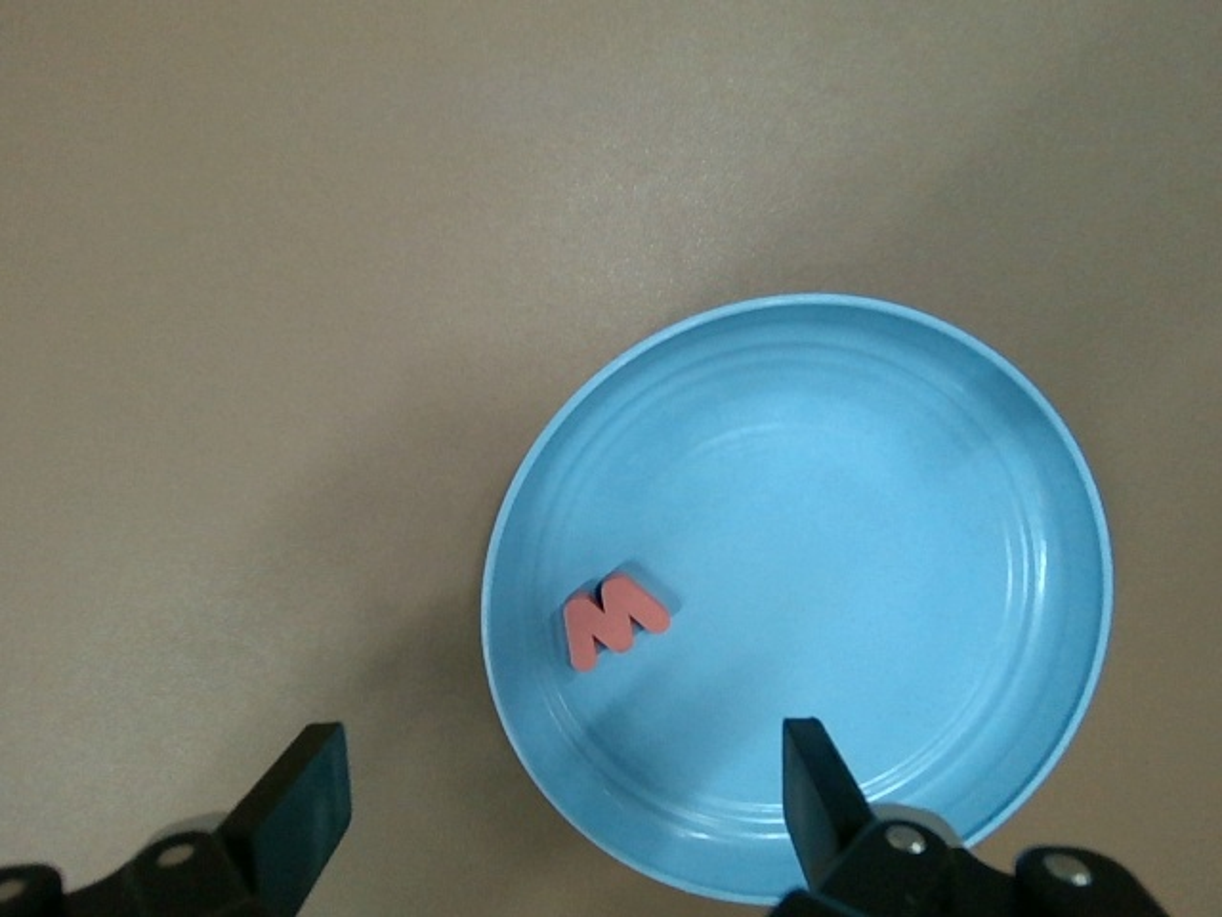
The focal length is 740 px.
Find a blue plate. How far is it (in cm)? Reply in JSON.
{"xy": [854, 505], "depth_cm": 24.5}
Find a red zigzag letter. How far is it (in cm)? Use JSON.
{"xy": [625, 602], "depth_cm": 24.2}
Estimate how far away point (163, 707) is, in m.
0.253
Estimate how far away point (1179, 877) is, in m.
0.275
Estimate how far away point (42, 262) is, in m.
0.232
